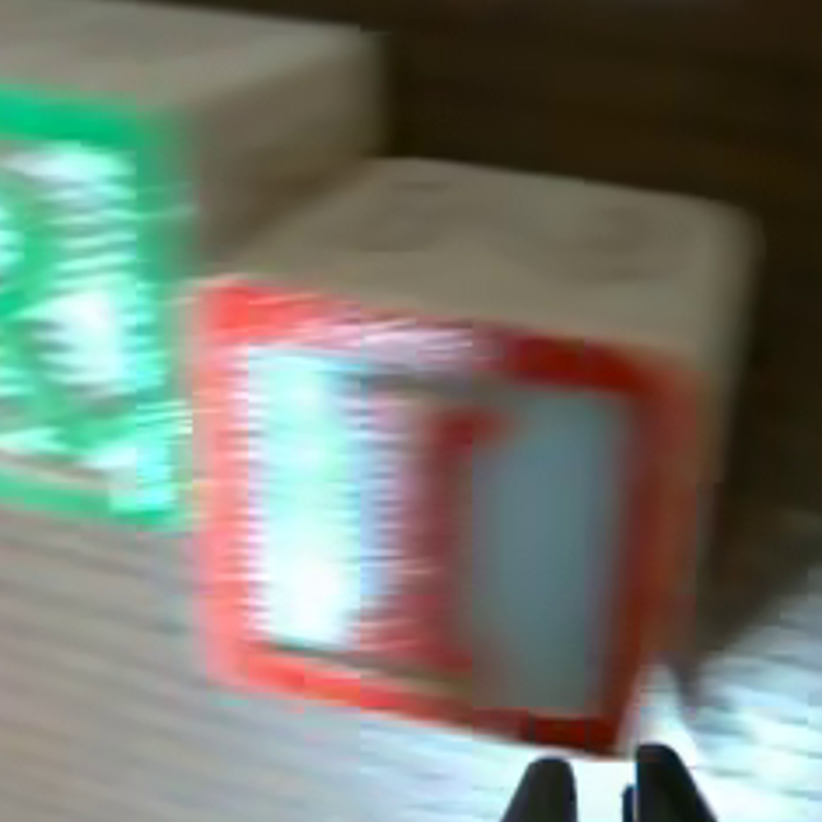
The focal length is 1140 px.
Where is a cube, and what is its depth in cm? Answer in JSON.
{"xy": [463, 351], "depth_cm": 6.2}
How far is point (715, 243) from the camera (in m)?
0.079
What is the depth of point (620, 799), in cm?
8.3
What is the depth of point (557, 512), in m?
0.065
